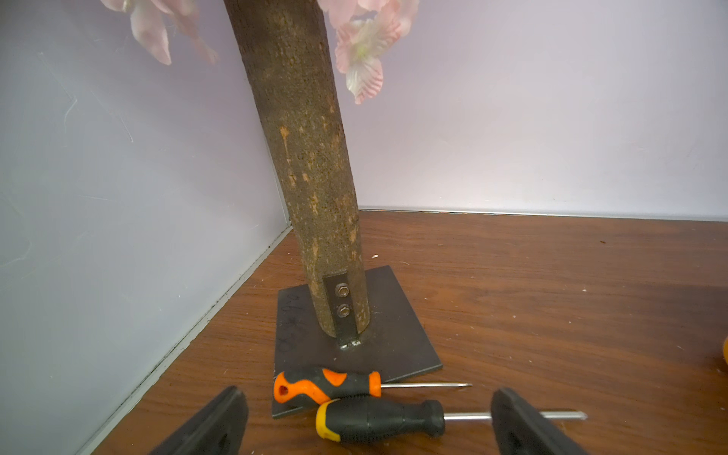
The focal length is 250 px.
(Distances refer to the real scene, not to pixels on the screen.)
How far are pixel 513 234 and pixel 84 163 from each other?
19.52 inches

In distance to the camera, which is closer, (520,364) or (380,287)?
(520,364)

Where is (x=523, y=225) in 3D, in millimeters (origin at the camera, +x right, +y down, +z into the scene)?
(247, -28, 395)

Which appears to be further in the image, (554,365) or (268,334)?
(268,334)

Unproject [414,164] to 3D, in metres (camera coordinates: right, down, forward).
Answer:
(0.094, -0.138, 0.470)

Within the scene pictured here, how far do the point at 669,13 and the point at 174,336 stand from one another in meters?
0.669

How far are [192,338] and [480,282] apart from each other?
335 millimetres

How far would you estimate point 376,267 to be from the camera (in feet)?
1.107

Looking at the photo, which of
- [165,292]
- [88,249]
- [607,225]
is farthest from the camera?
[607,225]

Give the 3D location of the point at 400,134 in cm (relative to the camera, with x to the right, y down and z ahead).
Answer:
(6.4, -18.2, 44.9)

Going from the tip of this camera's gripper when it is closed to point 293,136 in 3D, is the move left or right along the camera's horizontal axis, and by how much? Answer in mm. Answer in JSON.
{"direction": "left", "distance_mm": 44}

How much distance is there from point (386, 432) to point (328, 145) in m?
0.185

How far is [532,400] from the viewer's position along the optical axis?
19.5 centimetres

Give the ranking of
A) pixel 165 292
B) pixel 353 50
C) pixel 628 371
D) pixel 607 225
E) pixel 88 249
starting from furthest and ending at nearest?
pixel 607 225
pixel 165 292
pixel 88 249
pixel 628 371
pixel 353 50

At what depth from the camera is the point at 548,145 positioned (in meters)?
0.396

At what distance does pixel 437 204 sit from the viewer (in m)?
0.495

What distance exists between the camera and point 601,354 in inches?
8.66

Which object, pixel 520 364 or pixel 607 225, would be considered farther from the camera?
pixel 607 225

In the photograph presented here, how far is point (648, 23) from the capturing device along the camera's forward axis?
304mm

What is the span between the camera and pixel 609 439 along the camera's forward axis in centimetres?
17.1

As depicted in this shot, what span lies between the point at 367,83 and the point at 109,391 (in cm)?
33.2

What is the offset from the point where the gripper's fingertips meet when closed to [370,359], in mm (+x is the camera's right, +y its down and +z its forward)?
(5, 46, 135)

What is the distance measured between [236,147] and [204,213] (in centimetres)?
10.6

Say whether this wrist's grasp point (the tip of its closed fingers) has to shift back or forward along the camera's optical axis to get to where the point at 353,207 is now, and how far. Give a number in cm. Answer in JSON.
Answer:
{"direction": "forward", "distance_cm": 10.1}

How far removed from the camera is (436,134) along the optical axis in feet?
1.420

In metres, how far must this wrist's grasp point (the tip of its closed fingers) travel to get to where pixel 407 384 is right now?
0.133

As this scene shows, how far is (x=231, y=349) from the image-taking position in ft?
0.859
